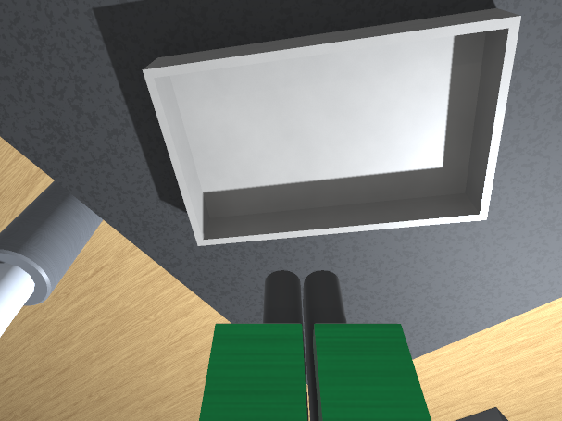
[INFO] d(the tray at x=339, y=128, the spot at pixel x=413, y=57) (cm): 8.4
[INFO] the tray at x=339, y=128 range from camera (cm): 37.5
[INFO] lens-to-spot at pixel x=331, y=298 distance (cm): 11.2
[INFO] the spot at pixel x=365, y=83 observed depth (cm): 35.2
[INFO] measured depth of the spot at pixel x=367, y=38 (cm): 29.6
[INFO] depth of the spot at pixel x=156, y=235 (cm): 45.3
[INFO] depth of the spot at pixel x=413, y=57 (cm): 33.9
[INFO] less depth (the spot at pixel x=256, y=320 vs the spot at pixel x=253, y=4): spot at pixel x=253, y=4
